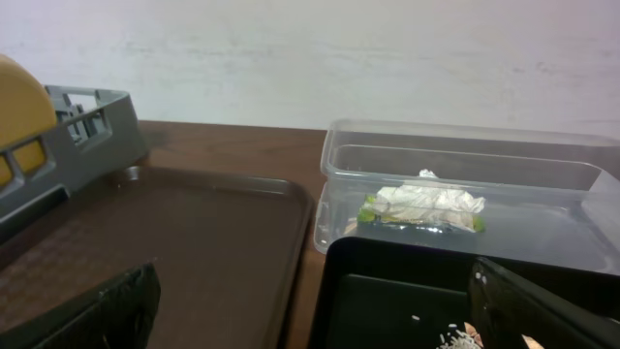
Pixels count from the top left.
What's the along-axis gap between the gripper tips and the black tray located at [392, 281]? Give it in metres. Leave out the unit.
0.160
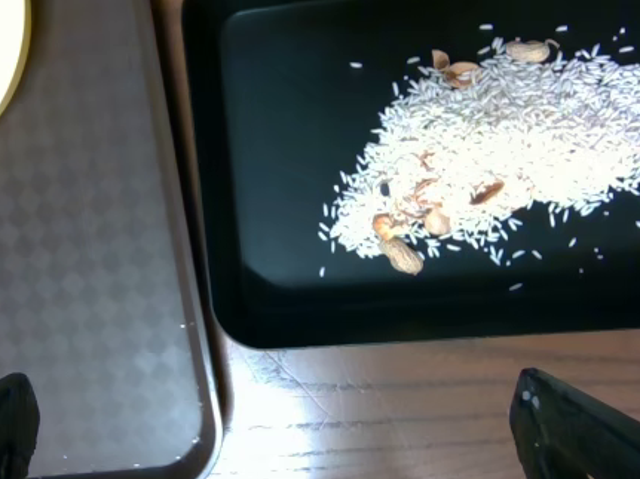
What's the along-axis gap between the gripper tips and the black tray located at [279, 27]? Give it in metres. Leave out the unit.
0.211
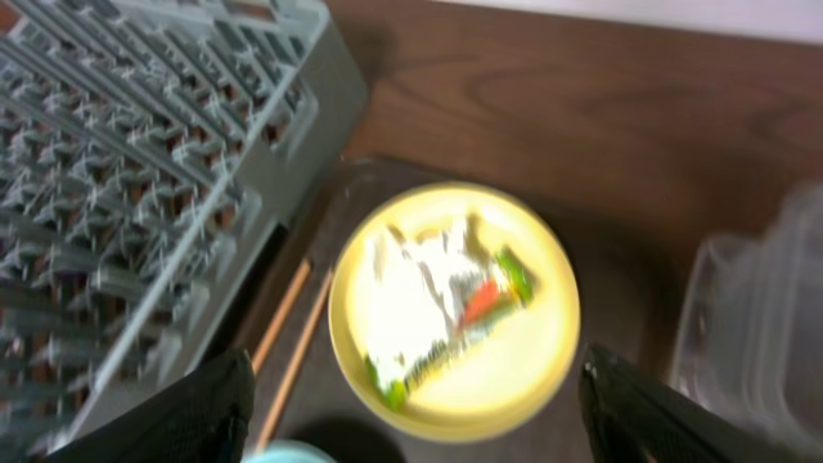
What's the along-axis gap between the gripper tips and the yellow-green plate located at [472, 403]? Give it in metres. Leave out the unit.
0.148
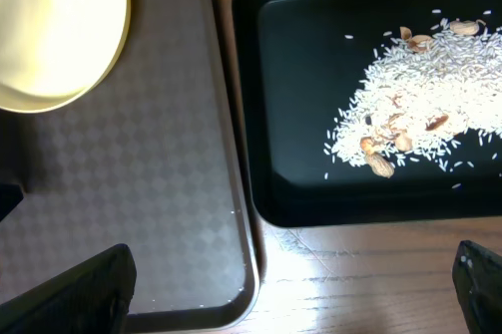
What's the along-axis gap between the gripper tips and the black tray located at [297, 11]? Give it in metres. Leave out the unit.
0.211
